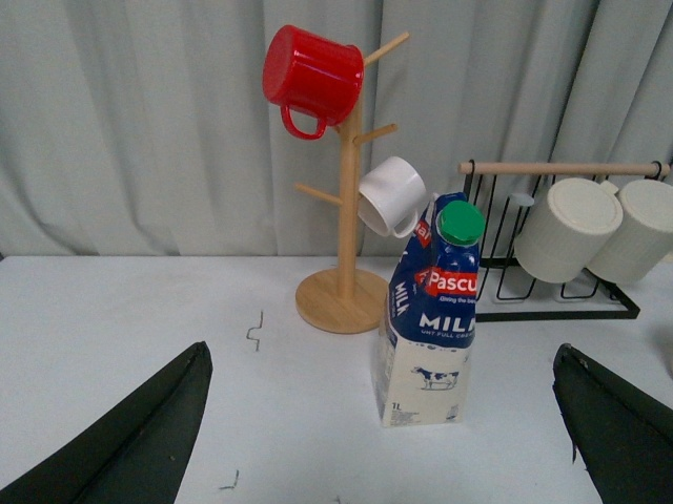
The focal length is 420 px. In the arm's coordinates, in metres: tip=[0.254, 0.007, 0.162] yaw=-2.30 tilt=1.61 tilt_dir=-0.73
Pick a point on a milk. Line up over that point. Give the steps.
Milk: at (426, 327)
Spot straight below the gripper: below the image
Gap right in the image ~ 0.061 m
Gap up in the image ~ 0.166 m
Image right, in the arm's axes = (cos(yaw), sin(yaw)) = (cos(-2.30), sin(-2.30)) = (-0.666, -0.746)
Image up, in the arm's axes = (-sin(yaw), cos(yaw)) = (0.746, -0.666)
Move = gap right * image right + gap up * image up = 0.061 * (-0.666, -0.746) + 0.166 * (0.746, -0.666) = (0.083, -0.156) m
Goal = tip + move = (0.254, 0.007) + (0.083, -0.156) = (0.337, -0.149) m
Length of the move = sqrt(0.083**2 + (-0.156)**2) = 0.177 m
Lined up already (within 0.02 m)? 0.177 >= 0.02, so no
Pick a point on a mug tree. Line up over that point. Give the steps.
Mug tree: at (341, 298)
Spot straight below the gripper: below the image
Gap right in the image ~ 0.006 m
Gap up in the image ~ 0.358 m
Image right, in the arm's axes = (cos(yaw), sin(yaw)) = (cos(-2.30), sin(-2.30)) = (-0.666, -0.746)
Image up, in the arm's axes = (-sin(yaw), cos(yaw)) = (0.746, -0.666)
Move = gap right * image right + gap up * image up = 0.006 * (-0.666, -0.746) + 0.358 * (0.746, -0.666) = (0.263, -0.243) m
Goal = tip + move = (0.254, 0.007) + (0.263, -0.243) = (0.517, -0.236) m
Length of the move = sqrt(0.263**2 + (-0.243)**2) = 0.358 m
Lined up already (within 0.02 m)? 0.358 >= 0.02, so no
